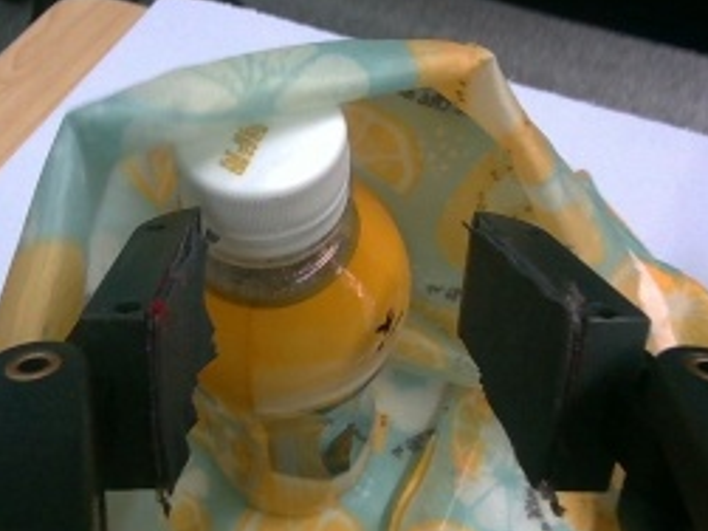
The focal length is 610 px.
- For this image, determine the depth of point (588, 83). [cm] No need to be exact.
- 123 cm
- Is point (201, 55) further away from the camera than point (644, 382)? Write 1 for yes and 0 for no.
- 1
- Give the pixel coordinates of a white cap.
- (266, 185)
- From where this photo was taken, how far away is the orange juice bottle at (294, 278)? [cm] No need to be exact.
- 10 cm
